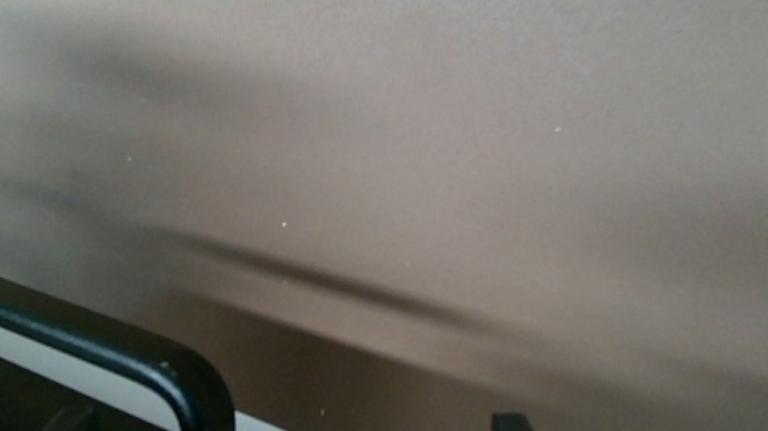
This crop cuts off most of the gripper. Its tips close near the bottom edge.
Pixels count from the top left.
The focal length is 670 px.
In the gripper's frame, the handle sits relative to its pointing line, up or down, at 1.9 cm up.
In the left-right direction, the handle is displaced from the claw by 3.2 cm to the left.
